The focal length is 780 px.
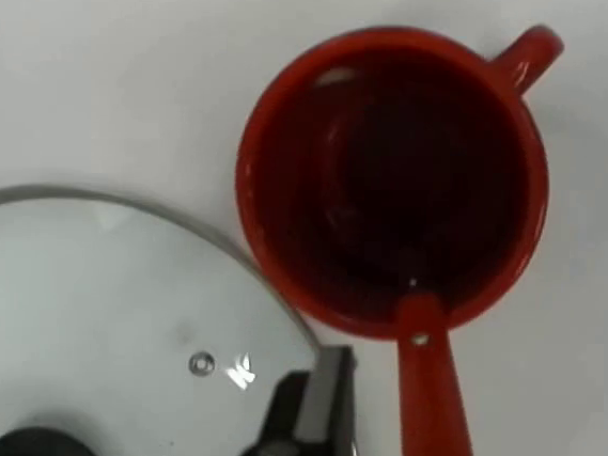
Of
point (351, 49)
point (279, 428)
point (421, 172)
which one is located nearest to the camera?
point (279, 428)

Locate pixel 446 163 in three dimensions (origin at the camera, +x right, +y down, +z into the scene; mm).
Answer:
(52, -24, 285)

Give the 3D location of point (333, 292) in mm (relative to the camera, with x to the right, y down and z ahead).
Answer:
(9, 20, 243)

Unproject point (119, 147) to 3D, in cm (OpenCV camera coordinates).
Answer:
(-7.4, -3.2, 33.7)

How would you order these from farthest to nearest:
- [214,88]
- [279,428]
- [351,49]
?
[214,88], [351,49], [279,428]

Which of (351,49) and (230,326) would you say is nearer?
(351,49)

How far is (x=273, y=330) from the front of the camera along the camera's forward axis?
1.066 feet

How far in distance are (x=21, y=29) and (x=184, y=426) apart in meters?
0.17

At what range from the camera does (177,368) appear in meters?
0.34

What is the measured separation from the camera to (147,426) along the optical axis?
341mm

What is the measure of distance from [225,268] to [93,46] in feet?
0.34

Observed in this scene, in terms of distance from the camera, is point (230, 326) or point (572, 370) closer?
point (572, 370)

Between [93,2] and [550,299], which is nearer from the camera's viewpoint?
[550,299]

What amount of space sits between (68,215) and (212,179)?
0.06 m

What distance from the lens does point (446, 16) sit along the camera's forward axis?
300mm

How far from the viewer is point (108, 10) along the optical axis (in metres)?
0.33

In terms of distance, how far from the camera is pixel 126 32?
33.2 centimetres

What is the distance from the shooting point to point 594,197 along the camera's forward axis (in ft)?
0.96

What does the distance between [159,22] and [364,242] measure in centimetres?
12.1

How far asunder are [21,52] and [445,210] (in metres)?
0.18

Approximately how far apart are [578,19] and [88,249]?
216 millimetres

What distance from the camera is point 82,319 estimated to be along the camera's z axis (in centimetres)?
34.5

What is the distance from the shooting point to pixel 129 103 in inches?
13.14
